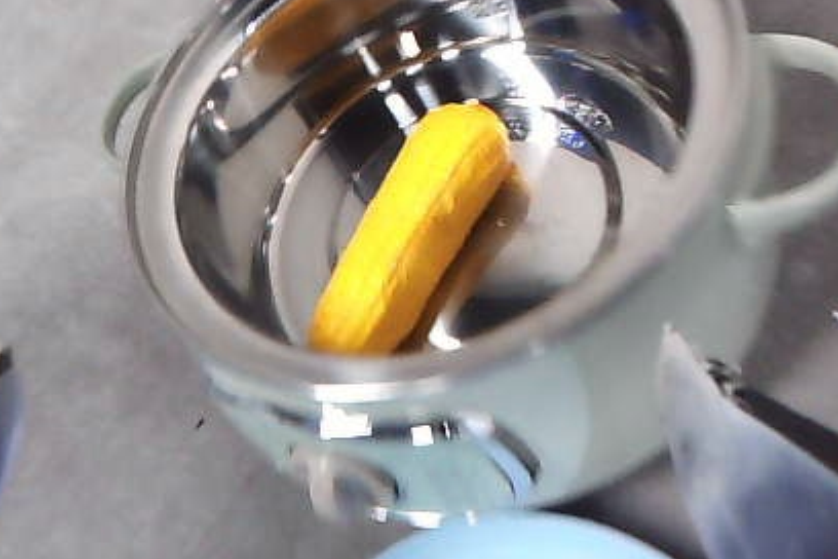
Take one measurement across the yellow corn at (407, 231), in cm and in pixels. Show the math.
Actual size ≈ 4.1 cm
Opposite edges: (369, 208), (453, 259)
Size in the image = sqrt((453 - 369)^2 + (259 - 208)^2) = 98 px
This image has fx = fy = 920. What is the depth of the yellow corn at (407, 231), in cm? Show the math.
Depth = focal length * actual size / size in the image = 920 * 4.1 / 98 = 38.5 cm
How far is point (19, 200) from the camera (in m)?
0.600
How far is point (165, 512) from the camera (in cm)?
43.5
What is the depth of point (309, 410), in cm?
29.9
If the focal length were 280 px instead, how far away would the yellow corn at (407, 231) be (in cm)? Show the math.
Depth = focal length * actual size / size in the image = 280 * 4.1 / 98 = 11.7 cm
